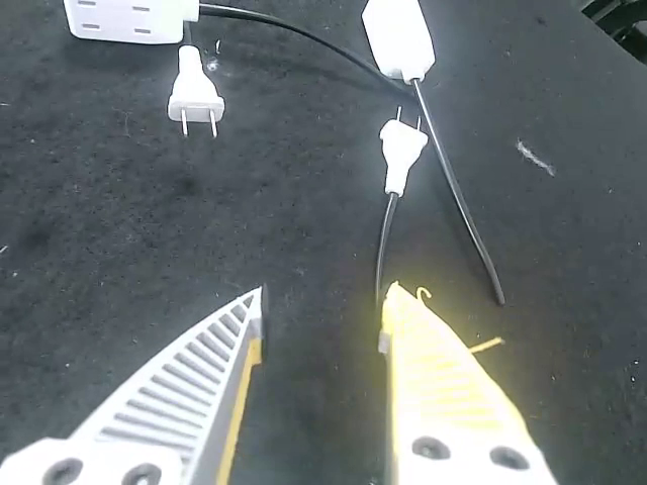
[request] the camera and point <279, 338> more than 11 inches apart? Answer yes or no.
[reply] no
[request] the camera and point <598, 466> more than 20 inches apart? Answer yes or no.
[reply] no
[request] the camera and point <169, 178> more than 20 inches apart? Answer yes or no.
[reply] no
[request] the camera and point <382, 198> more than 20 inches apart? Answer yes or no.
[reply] no
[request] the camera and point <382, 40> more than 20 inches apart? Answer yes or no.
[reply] no
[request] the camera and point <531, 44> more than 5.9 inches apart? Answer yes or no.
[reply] yes
